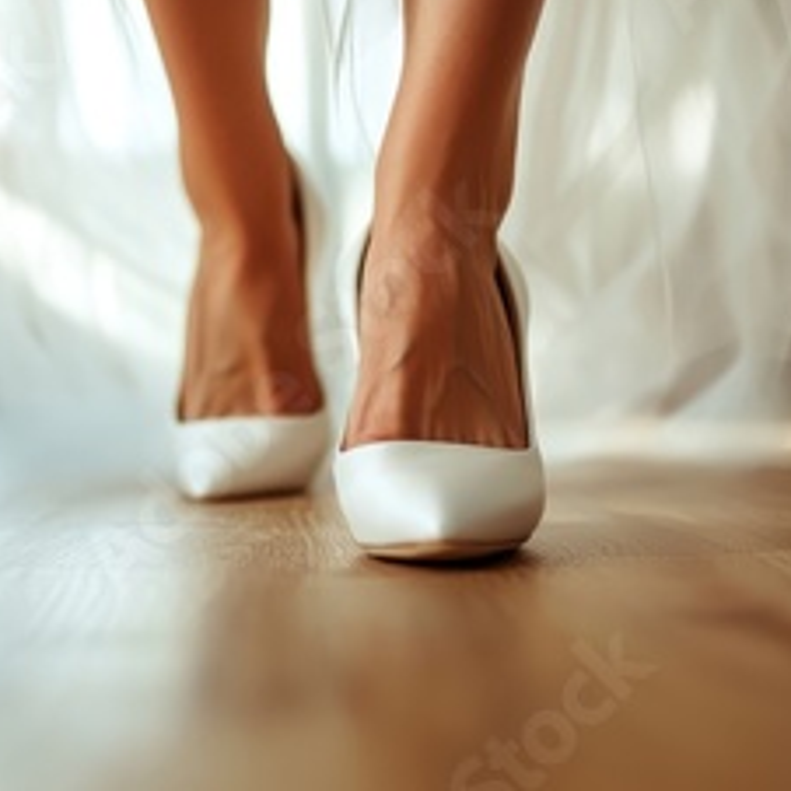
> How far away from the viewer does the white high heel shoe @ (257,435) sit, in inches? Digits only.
40.5
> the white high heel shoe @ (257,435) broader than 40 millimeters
yes
